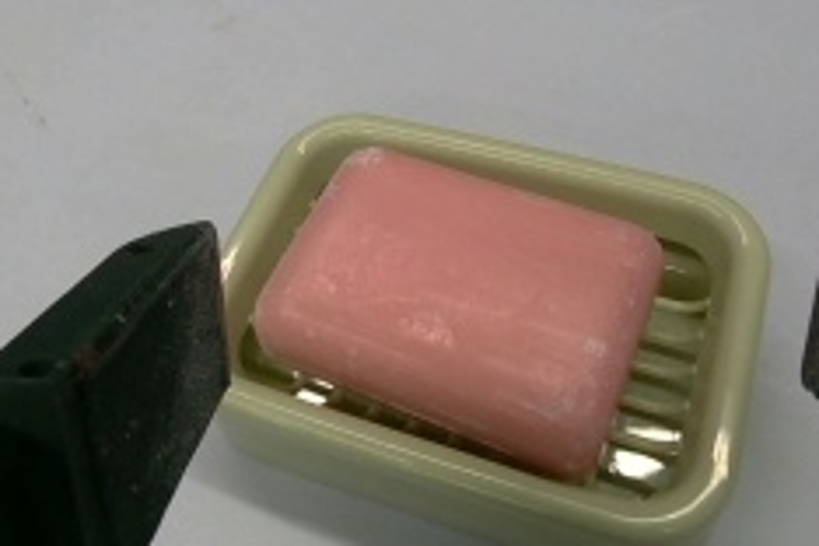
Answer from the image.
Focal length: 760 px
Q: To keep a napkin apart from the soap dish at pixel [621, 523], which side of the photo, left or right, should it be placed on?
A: Left
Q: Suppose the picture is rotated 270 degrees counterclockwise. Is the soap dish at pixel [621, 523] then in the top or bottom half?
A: Bottom
